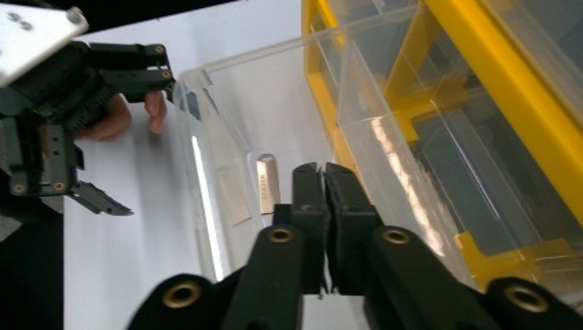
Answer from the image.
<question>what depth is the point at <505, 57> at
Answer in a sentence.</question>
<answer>The camera is 9.5 cm from the point at <505, 57>.</answer>
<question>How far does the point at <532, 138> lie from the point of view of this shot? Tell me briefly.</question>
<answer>Depth: 9.0 cm.</answer>
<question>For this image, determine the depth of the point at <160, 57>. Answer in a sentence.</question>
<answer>That's 24.4 cm.</answer>
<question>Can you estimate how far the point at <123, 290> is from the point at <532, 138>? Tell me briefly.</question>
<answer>Estimated: 32.4 cm.</answer>
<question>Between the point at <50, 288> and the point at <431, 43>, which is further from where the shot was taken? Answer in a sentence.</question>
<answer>I'd go with the point at <50, 288>.</answer>
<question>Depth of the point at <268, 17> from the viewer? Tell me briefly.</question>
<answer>Roughly 40.2 cm from the viewpoint.</answer>
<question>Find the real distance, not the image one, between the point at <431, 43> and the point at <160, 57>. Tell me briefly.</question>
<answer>roughly 20.3 cm</answer>
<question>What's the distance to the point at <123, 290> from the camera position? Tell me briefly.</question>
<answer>27.9 cm or so.</answer>
